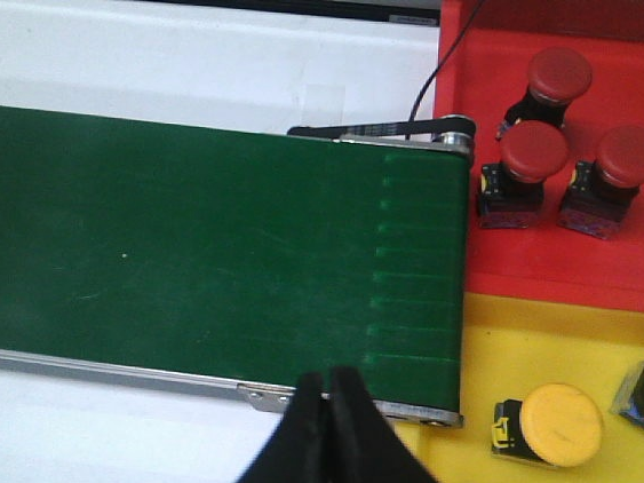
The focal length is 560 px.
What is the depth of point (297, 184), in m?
0.324
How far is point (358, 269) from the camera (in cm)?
30.3
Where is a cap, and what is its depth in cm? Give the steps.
Pixel: (559, 417)
Edges: (561, 383), (561, 466)
Apparent size = 466 - 383 = 83 px
True size ≈ 3.7 cm
Depth = focal length × true size / apparent size = 560 × 3.7 / 83 = 25.0 cm
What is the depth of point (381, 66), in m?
0.446
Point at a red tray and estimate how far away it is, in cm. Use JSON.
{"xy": [641, 269], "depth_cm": 37.1}
